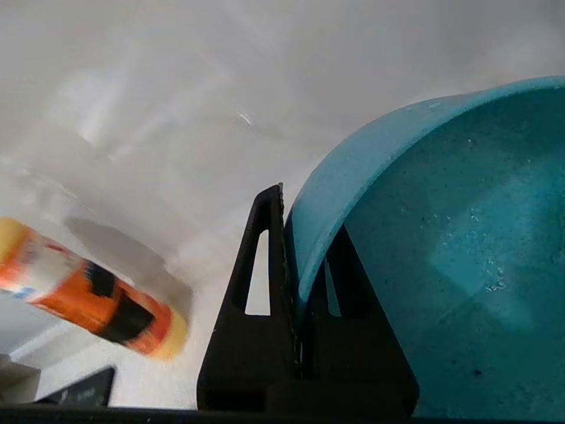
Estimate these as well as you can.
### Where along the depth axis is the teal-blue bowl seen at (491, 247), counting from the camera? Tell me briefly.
Looks like 153 mm.

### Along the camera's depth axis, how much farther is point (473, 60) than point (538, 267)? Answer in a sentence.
Point (473, 60) is 156 mm farther back.

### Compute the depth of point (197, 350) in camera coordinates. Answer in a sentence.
It's roughly 376 mm from the lens.

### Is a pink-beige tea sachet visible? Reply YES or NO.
NO

